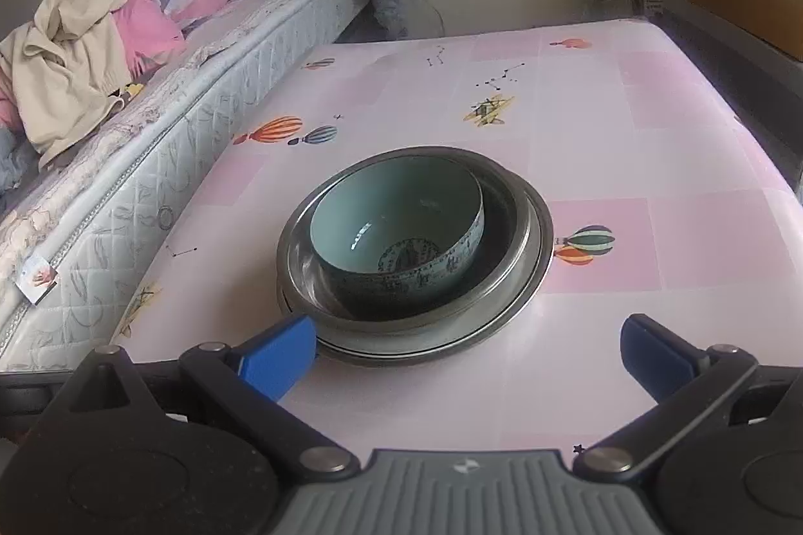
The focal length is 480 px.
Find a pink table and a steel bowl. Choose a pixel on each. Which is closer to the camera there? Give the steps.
Pink table: at (684, 173), depth ≈ 39.0 cm
Steel bowl: at (511, 232), depth ≈ 30.2 cm
Compare the depths: 30.2 < 39.0
Answer: steel bowl
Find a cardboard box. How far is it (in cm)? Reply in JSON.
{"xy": [780, 0], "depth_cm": 66.7}
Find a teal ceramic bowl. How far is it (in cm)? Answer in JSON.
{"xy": [398, 232], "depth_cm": 35.3}
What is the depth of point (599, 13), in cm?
161.8
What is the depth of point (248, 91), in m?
1.03
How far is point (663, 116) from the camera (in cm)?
46.6
